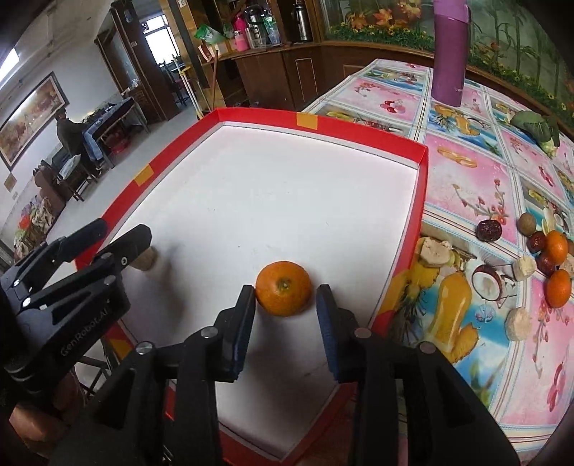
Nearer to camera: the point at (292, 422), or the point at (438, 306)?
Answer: The point at (292, 422) is closest.
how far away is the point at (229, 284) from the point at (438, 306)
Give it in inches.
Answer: Approximately 6 inches.
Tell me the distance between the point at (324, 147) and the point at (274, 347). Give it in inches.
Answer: About 7 inches, straight-line.
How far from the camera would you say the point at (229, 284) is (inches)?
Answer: Approximately 6 inches.
